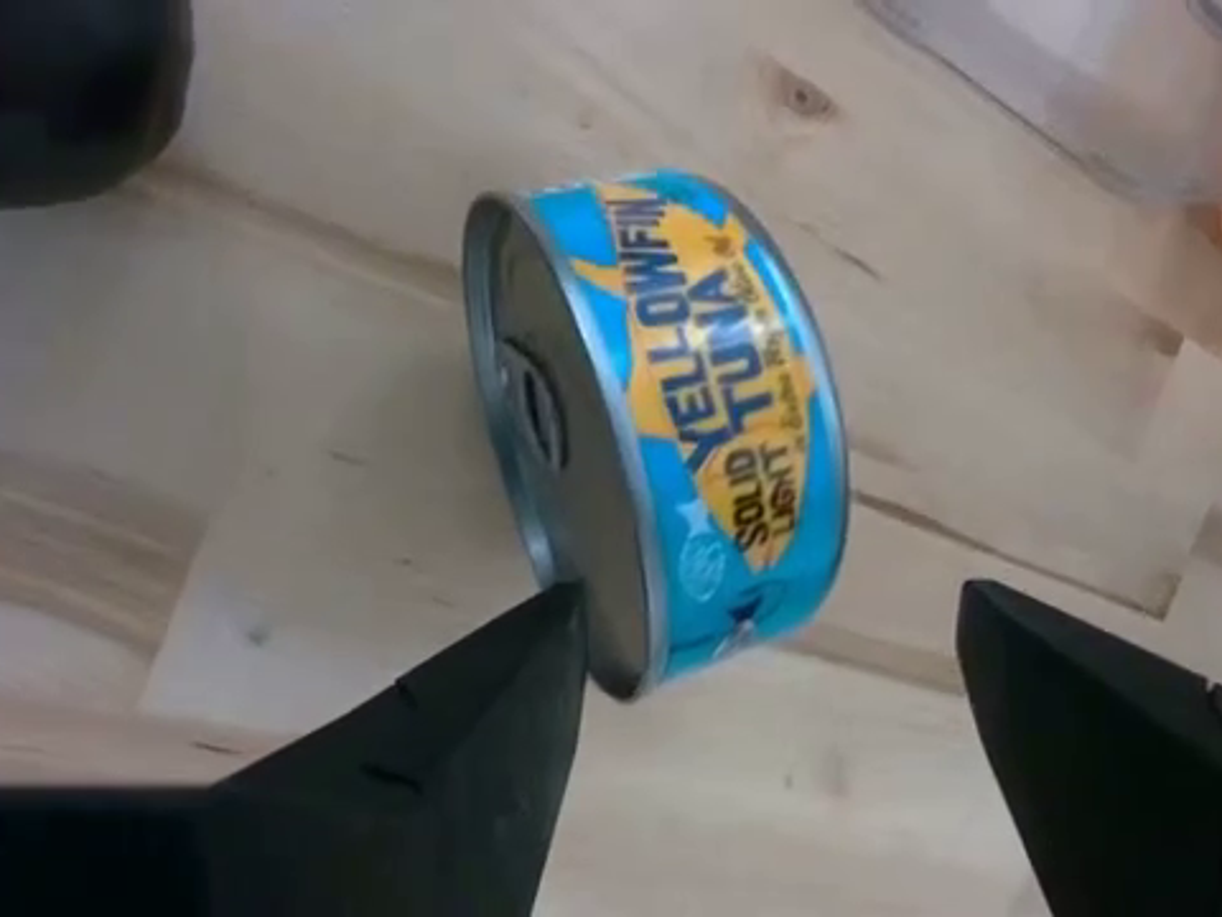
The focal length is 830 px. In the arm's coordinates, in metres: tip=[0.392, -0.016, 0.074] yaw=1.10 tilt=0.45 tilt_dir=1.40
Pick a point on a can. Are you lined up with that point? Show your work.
Can: pixel (650, 360)
Spot straight below the gripper: (755, 590)
Offset right in the image ≈ -0.014 m
Offset up in the image ≈ 0.032 m
Image right, in the arm's axes = (cos(yaw), sin(yaw)) = (cos(1.10), sin(1.10)) = (0.454, 0.891)
Image up, in the arm's axes = (-sin(yaw), cos(yaw)) = (-0.891, 0.454)
Move = offset right × image right + offset up × image up = -0.014 × (0.454, 0.891) + 0.032 × (-0.891, 0.454) = (-0.035, 0.002) m
Goal = tip + move = (0.392, -0.016) + (-0.035, 0.002) = (0.357, -0.014) m
Length of the move = √((-0.035)² + 0.002²) = 0.035 m
Lined up (within 0.02 m)? 0.035 ≥ 0.02, so no
